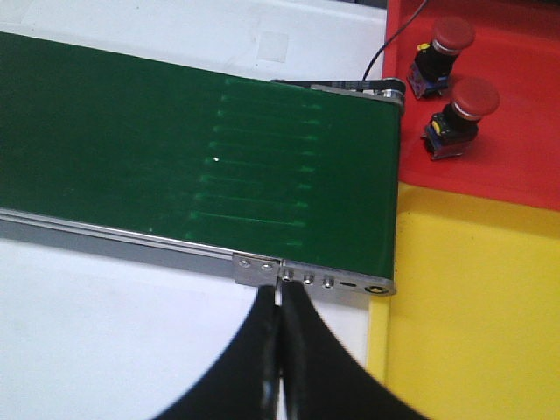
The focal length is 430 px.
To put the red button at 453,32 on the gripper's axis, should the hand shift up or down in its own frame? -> Up.
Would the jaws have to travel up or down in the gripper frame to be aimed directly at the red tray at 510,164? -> Down.
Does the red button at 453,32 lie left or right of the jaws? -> Right.
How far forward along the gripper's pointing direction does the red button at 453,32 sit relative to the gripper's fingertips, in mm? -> 317 mm.
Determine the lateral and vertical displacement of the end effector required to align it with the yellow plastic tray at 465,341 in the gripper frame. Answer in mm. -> Right: 144 mm, then down: 153 mm.
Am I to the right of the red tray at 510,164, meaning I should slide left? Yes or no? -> No.
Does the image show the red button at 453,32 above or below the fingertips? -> Above.
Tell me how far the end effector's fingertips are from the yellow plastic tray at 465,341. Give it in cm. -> 28.0 cm.
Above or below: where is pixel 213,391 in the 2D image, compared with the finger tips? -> Below.
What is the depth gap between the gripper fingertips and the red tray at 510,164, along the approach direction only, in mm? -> 307 mm.
